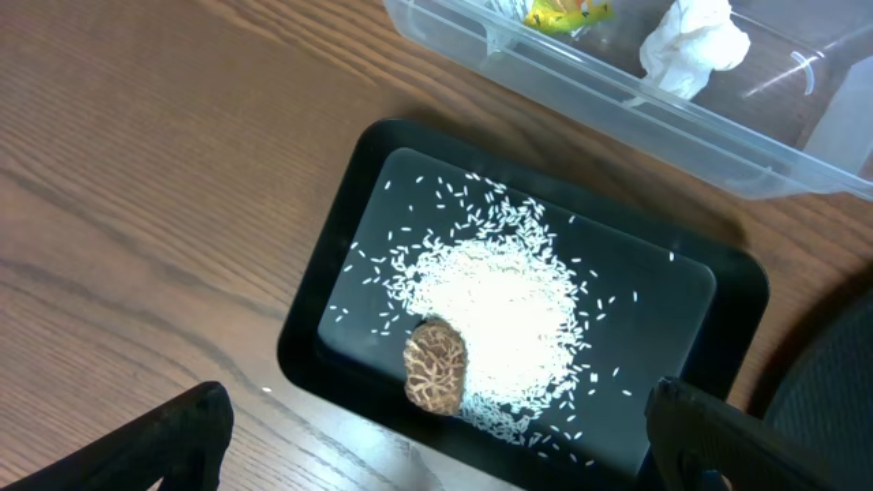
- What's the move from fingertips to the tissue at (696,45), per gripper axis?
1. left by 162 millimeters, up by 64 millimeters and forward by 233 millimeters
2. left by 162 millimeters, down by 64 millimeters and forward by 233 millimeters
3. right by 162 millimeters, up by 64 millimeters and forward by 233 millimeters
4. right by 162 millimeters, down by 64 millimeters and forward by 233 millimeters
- 3
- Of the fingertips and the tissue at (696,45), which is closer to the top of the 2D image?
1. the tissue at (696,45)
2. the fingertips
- 1
